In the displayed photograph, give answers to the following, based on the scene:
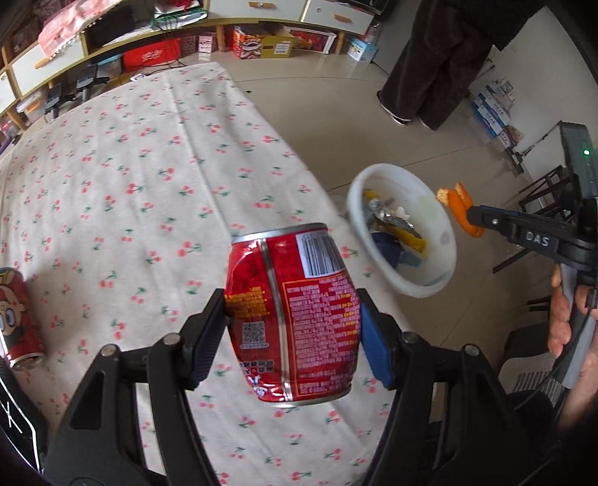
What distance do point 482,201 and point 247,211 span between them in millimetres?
1328

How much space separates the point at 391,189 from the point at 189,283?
1.021ft

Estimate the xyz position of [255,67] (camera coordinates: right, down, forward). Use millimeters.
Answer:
(-154, -743, 819)

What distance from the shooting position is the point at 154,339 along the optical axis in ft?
0.450

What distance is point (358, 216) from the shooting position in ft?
0.770

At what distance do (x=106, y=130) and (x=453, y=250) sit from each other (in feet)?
1.576

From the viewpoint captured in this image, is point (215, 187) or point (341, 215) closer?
point (215, 187)

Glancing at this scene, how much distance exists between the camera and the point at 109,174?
0.174 metres

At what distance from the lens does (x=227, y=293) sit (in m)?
0.102

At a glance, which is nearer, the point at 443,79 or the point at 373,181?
the point at 373,181

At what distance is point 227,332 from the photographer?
15.3cm

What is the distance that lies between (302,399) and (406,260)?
13.80 inches

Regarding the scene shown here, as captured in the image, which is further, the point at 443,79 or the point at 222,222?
the point at 443,79

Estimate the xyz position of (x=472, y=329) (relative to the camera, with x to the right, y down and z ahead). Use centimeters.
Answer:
(67.8, 35.0, 59.5)

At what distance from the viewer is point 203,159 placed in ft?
0.670

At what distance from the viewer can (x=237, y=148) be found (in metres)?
0.222

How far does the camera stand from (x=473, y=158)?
111.4cm

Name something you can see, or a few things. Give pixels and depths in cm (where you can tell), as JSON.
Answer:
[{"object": "cartoon can", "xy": [19, 318]}, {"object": "red can", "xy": [295, 322], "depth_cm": 9.2}]
